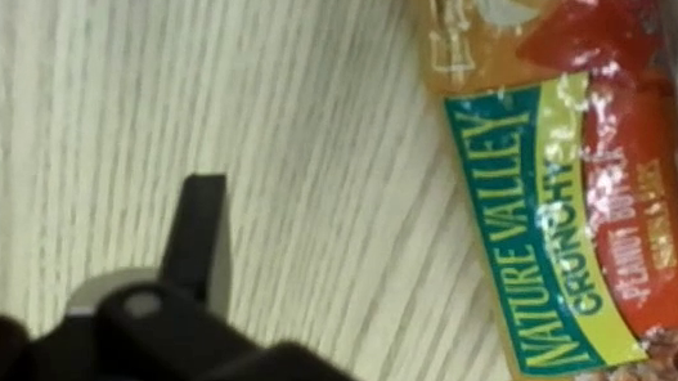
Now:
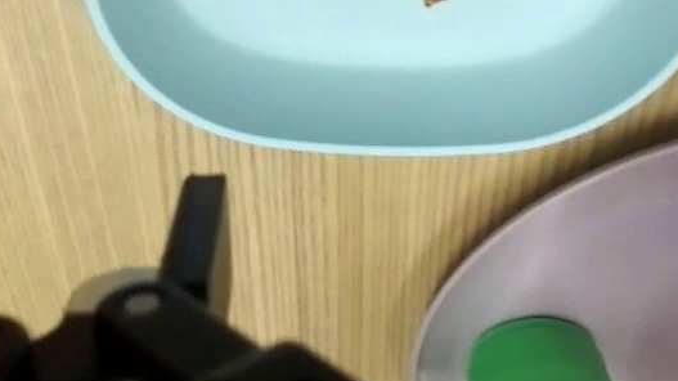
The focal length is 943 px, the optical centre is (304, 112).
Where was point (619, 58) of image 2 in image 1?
out of view
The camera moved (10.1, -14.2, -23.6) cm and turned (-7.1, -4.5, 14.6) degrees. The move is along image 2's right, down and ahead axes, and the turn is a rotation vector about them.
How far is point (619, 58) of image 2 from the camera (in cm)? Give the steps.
In image 1: out of view, so can't triangulate
Estimated depth ≈ 30.9 cm
